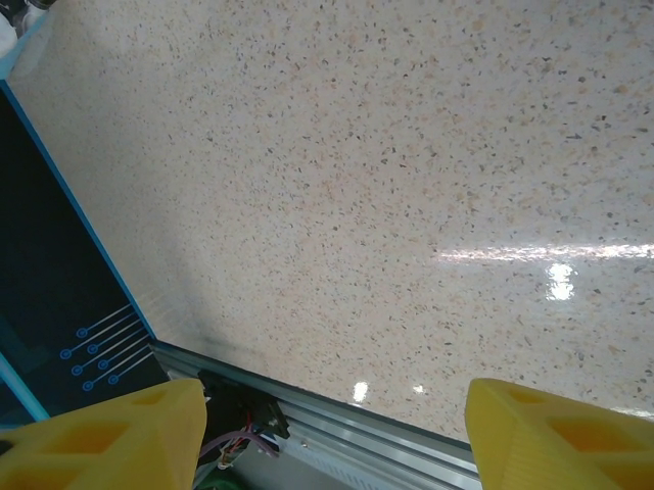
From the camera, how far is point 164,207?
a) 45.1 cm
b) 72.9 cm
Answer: a) 45.1 cm
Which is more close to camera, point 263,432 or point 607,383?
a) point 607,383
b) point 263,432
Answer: a) point 607,383
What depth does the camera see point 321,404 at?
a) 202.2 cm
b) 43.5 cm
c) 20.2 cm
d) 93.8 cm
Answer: b) 43.5 cm
